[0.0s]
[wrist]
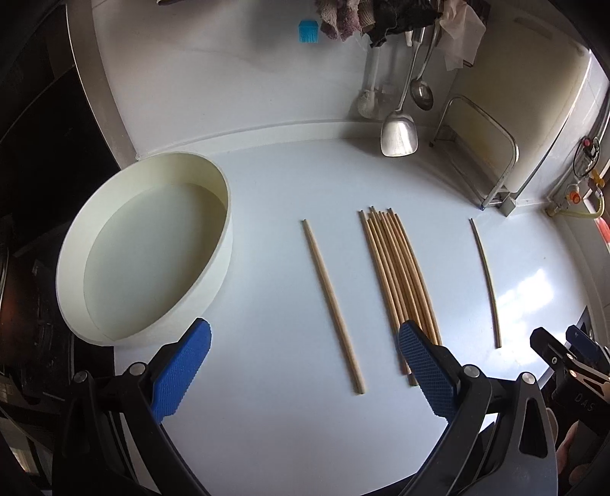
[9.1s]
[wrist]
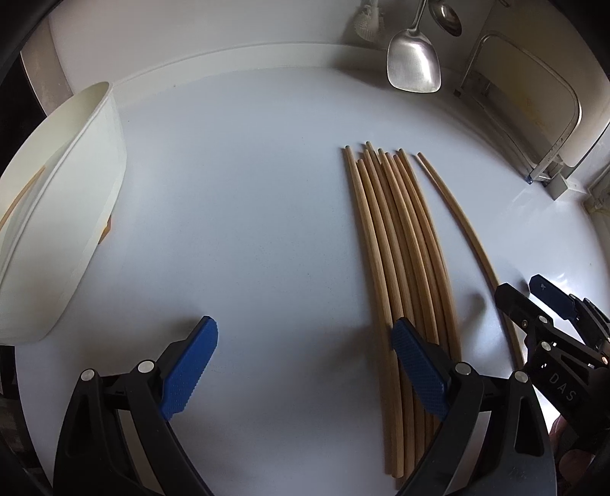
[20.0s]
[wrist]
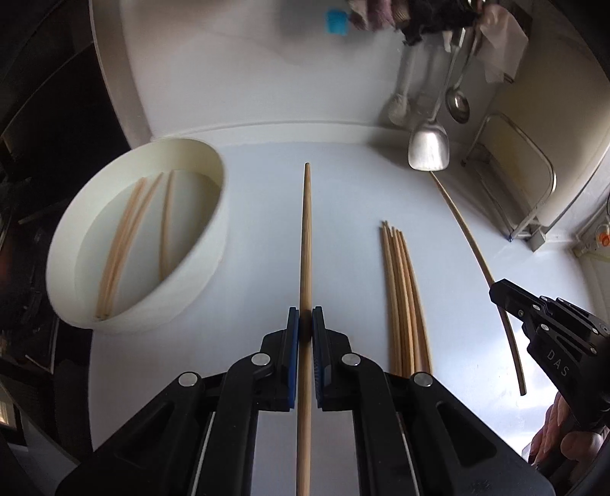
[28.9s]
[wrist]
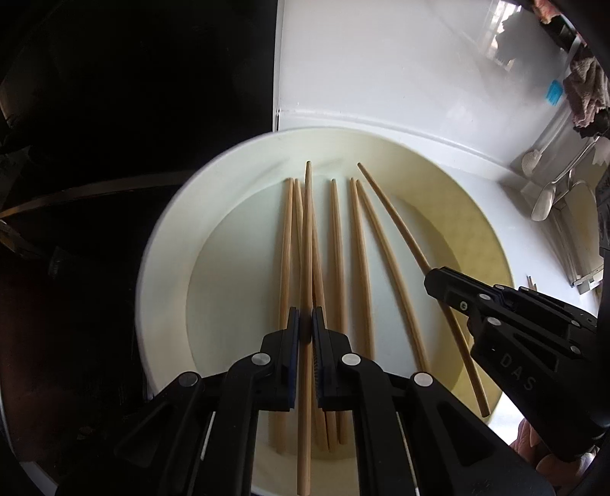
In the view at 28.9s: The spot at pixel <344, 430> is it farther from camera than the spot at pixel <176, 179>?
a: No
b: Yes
a

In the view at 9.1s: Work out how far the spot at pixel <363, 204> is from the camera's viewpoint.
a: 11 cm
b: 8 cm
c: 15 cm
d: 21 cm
c

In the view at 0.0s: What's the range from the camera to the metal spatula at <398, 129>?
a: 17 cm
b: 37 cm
b

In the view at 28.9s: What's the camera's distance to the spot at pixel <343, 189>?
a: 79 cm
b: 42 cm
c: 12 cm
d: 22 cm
d

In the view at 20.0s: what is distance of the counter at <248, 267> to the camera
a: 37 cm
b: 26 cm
b

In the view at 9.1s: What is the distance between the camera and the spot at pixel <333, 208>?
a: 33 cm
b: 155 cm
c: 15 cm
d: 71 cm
c

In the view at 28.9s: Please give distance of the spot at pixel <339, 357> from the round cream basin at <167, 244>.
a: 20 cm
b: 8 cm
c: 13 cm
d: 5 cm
c

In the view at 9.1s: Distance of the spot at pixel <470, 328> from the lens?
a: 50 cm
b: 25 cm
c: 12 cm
c

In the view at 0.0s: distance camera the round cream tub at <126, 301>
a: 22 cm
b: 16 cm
a

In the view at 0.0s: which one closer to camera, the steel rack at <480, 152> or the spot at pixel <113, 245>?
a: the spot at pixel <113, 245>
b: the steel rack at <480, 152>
a

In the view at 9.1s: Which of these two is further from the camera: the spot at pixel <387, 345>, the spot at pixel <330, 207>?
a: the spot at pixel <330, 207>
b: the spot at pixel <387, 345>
a

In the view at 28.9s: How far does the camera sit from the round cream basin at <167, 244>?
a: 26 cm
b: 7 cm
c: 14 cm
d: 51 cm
c

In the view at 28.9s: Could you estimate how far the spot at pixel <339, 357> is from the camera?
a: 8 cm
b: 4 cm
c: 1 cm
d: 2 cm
a

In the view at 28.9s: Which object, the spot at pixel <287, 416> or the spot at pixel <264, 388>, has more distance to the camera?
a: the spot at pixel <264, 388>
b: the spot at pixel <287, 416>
b

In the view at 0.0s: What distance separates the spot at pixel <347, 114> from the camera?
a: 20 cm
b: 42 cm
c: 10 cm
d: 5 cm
b

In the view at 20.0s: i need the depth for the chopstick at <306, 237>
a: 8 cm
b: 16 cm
b

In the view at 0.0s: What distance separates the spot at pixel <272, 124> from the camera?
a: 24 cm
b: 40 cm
b

